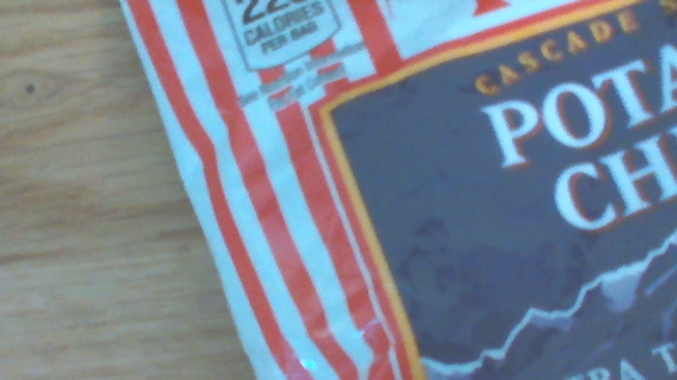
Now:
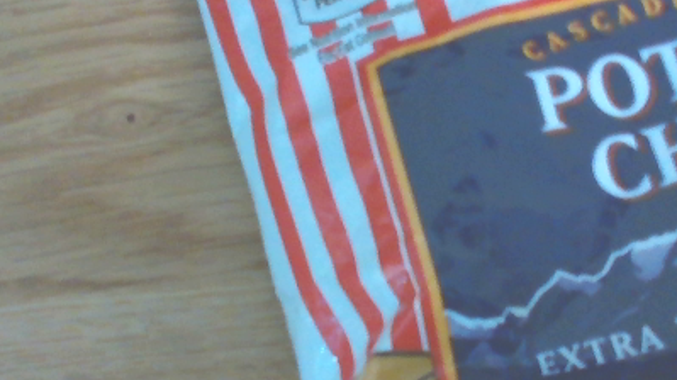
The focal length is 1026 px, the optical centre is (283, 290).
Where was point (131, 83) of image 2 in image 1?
[30, 55]
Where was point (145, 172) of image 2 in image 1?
[44, 144]
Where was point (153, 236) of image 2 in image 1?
[53, 209]
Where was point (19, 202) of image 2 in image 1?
out of view
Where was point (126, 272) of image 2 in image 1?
[25, 246]
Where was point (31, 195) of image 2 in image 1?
out of view
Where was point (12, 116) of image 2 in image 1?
out of view
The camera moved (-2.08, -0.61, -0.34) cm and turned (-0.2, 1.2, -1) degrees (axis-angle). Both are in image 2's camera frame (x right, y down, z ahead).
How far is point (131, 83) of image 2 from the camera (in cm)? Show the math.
Match in image 1: (30, 55)
Lens distortion: small
Without the rotation = (30, 55) rotated by (0.2, -1.2, 1) degrees = (11, 45)
Disparity in x = 11 - 131 = -120 px
Pixels from centre = 11 - 283 = -272 px
Depth = (focal length * move right - pixels from centre * move ahead) / disparity = (1026 * (-2.08) - (-272) * (-0.34)) / (-120) = (-2134.08 - 92.48) / (-120) = -2226.56 / (-120) = 18.6 cm
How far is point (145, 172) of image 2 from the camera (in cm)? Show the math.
Match in image 1: (44, 144)
Lens distortion: small
Without the rotation = (44, 144) rotated by (0.2, -1.2, 1) degrees = (24, 135)
Disparity in x = 24 - 145 = -121 px
Pixels from centre = 24 - 283 = -259 px
Depth = (focal length * move right - pixels from centre * move ahead) / disparity = (1026 * (-2.08) - (-259) * (-0.34)) / (-121) = (-2134.08 - 88.06) / (-121) = -2222.14 / (-121) = 18.4 cm
